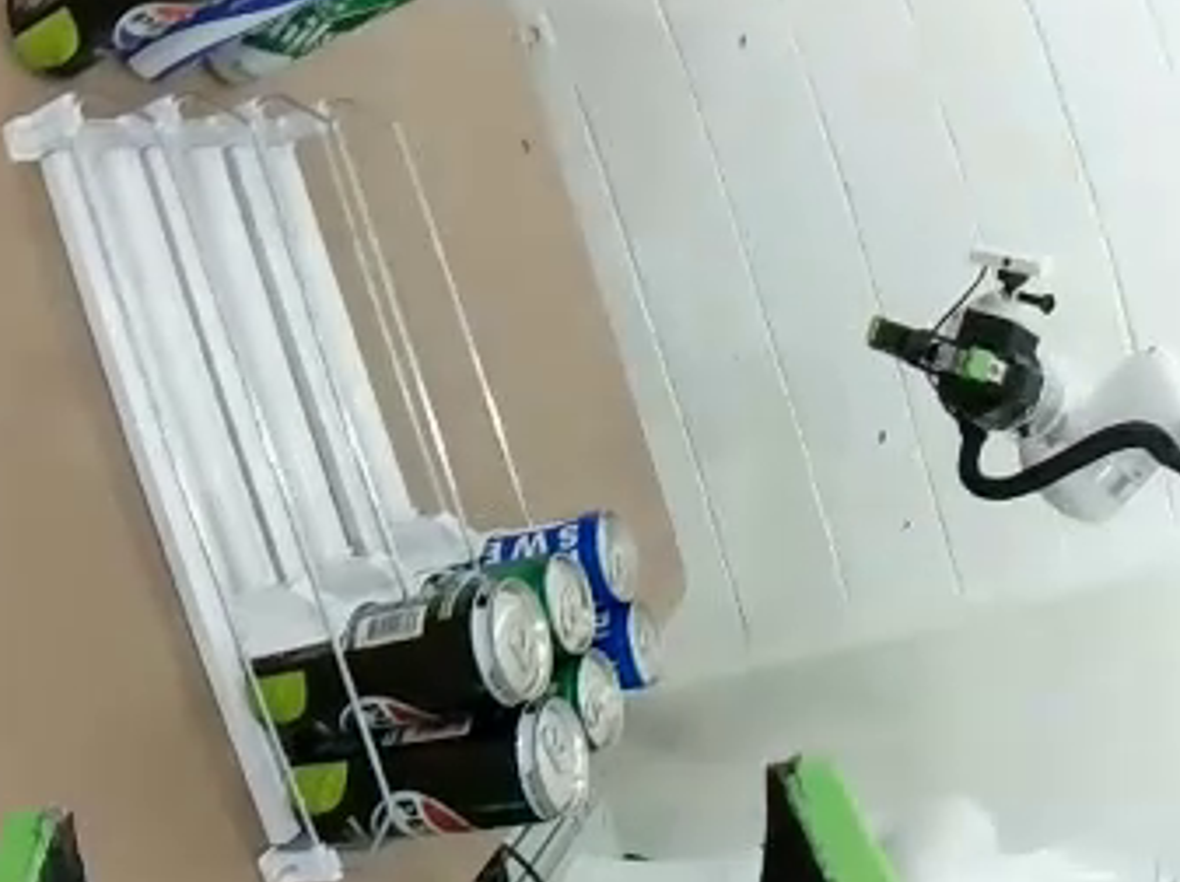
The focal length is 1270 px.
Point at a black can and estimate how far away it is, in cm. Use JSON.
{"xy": [516, 771], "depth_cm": 52.6}
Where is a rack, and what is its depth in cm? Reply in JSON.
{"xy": [292, 526], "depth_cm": 65.0}
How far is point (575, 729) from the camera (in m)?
0.569
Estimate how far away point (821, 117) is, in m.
2.060
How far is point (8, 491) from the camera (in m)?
0.498
